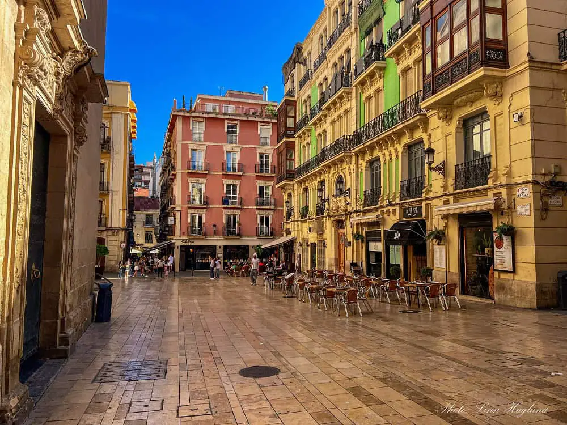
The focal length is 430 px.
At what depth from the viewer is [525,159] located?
42.2 feet

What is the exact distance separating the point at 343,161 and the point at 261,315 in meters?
15.1

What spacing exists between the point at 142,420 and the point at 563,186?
1301cm

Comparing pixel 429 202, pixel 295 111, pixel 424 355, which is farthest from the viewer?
pixel 295 111

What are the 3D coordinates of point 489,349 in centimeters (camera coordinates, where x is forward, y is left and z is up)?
(778, -371, -247)

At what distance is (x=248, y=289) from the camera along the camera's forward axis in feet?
68.3

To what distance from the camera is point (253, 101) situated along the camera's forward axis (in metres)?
52.5

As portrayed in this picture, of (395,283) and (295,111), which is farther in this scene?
(295,111)

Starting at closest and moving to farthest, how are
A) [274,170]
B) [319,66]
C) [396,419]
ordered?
[396,419] < [319,66] < [274,170]

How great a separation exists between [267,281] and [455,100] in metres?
11.5

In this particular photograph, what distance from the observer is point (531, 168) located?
497 inches

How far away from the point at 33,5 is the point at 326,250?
24253 millimetres

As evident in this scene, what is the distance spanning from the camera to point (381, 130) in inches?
838

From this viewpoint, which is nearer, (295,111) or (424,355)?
(424,355)

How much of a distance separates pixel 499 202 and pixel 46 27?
1275cm

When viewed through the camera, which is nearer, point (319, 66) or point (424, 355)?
point (424, 355)

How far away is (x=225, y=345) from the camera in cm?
844

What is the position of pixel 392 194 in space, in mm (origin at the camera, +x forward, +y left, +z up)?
(20562, -5185, 880)

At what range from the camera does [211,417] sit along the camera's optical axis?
479cm

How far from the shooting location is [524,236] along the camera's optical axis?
12.8m

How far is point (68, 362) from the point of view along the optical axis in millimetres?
7125

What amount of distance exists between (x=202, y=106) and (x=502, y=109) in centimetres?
4068

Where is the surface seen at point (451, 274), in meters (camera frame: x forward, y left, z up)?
(15.86, -6.17, -2.29)
